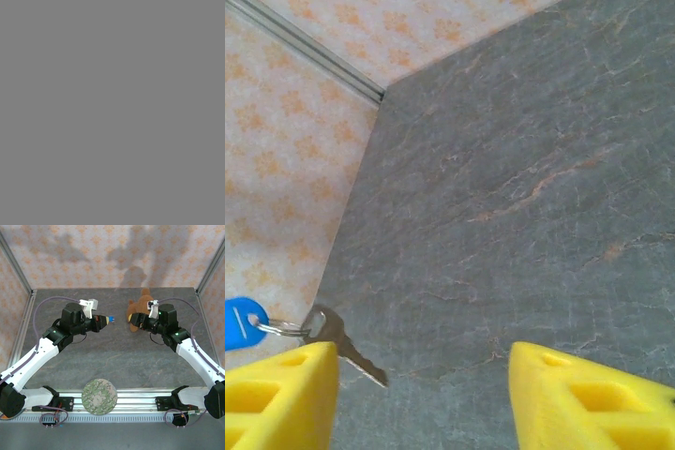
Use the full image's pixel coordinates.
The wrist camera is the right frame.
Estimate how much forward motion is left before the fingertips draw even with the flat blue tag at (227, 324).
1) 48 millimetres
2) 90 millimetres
1)
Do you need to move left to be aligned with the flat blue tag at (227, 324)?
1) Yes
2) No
1)
